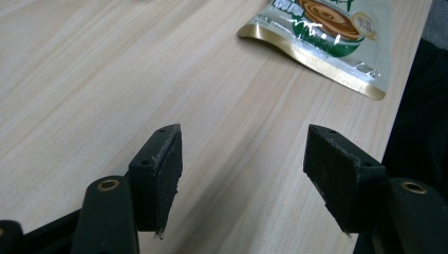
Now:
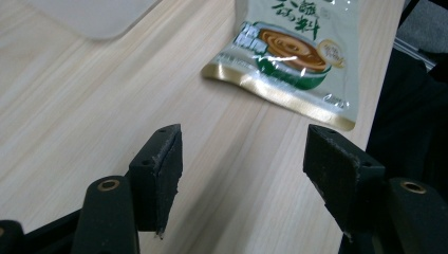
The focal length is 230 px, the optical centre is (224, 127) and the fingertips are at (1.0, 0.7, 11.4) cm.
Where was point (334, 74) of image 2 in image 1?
[367, 45]
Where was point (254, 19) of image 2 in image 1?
out of view
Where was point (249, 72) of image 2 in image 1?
[286, 35]
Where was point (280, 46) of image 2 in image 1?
[316, 12]
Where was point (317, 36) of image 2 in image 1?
[351, 8]
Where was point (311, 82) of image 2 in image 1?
[344, 49]
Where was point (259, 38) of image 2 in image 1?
[296, 2]
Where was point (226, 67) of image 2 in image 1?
[263, 28]
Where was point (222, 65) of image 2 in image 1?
[259, 25]
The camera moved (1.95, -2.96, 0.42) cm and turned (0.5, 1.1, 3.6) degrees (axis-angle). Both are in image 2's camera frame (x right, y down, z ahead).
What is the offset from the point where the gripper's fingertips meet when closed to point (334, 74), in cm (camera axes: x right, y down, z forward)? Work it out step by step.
Same point in image 1: (367, 45)
Lens distortion: small
Corrected for the turn = (367, 45) rotated by (-0.5, -1.1, -3.6) degrees = (355, 40)
Parallax in y = 40 − 74 = -34 px
Pixels from centre = 40 − 127 = -87 px
Depth = (focal length × move down − pixels from centre × move ahead) ÷ parallax = (230 × (-2.96) − (-87) × 0.42) ÷ (-34) = (-680.8 − (-36.54)) ÷ (-34) = -644.26 ÷ (-34) = 18.9 cm
Right of the camera = (x − centre x) × depth ÷ focal length = (334 − 224) × 18.9 ÷ 230 = 9.0 cm
Down from the camera = (y − centre y) × depth ÷ focal length = (74 − 127) × 18.9 ÷ 230 = -4.4 cm
From the fingertips = (right, down, depth) − fingertips = (9.0, -4.4, 18.9) − (1.0, 0.7, 11.4) = (8.0, -5.1, 7.5) cm
Would the fingertips close on that exact spot? no
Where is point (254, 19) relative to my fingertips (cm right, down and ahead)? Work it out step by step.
Same point in image 1: out of view, so can't triangulate
Depth ≈ 17.7 cm
Right of the camera = (x − centre x) × depth ÷ focal length = (254 − 224) × 17.7 ÷ 230 = 2.3 cm
Down from the camera = (y − centre y) × depth ÷ focal length = (19 − 127) × 17.7 ÷ 230 = -8.3 cm
From the fingertips = (right, down, depth) − fingertips = (2.3, -8.3, 17.7) − (1.0, 0.7, 11.4) = (1.3, -9.0, 6.3) cm
Would the fingertips close on that exact spot? no
